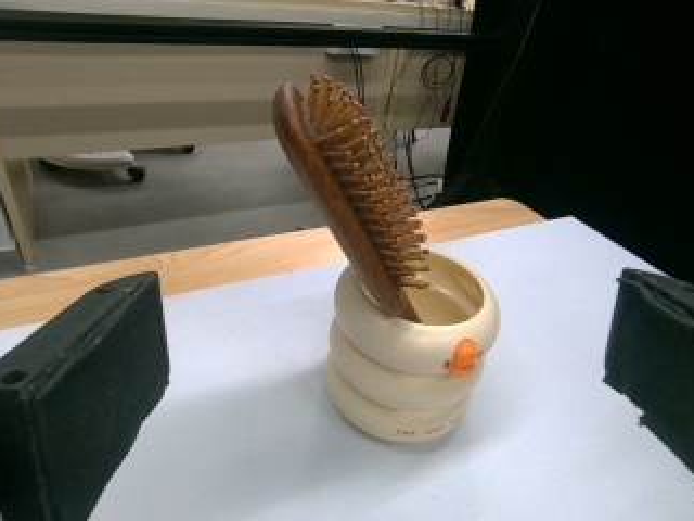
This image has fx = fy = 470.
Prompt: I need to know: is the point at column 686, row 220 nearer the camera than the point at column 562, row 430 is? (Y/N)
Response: N.

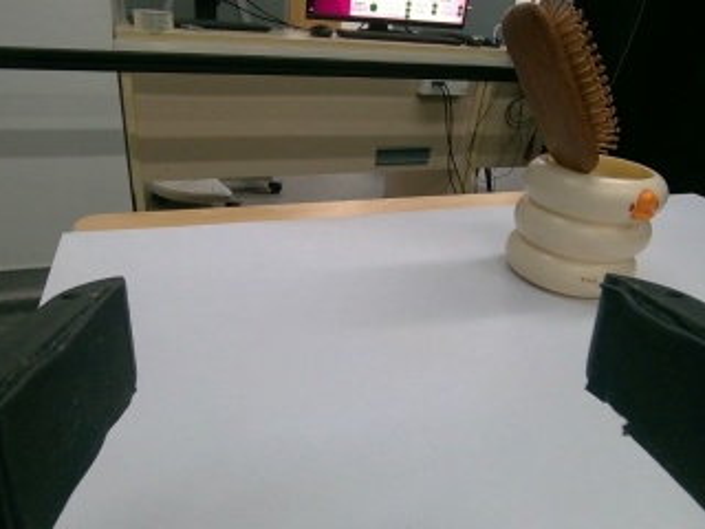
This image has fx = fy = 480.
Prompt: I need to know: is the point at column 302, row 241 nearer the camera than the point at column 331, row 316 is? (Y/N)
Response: N.

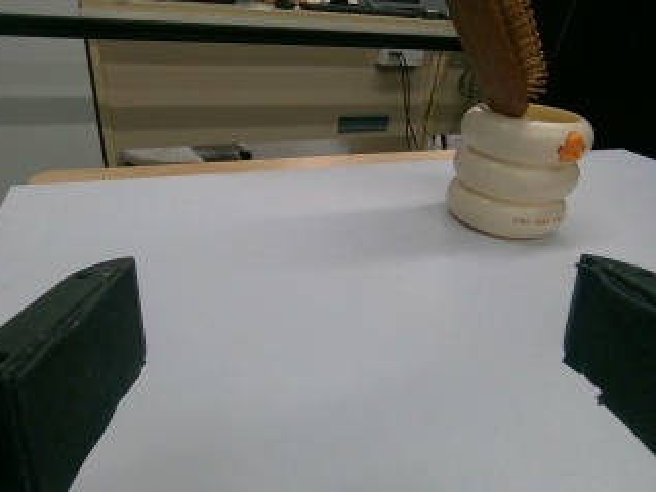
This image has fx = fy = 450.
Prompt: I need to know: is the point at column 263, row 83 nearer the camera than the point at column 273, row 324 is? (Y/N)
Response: N.

